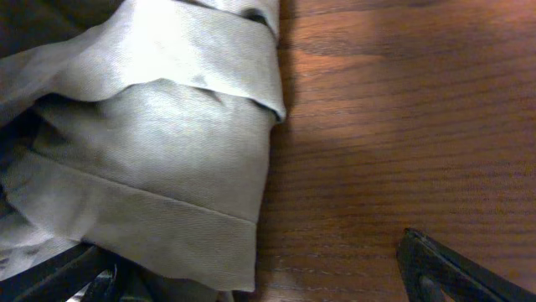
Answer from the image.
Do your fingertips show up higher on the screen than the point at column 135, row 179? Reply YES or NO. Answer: NO
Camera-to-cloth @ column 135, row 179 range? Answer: 8.5 cm
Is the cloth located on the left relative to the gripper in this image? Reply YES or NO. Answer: YES
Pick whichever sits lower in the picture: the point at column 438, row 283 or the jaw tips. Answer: the point at column 438, row 283
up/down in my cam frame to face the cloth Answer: up
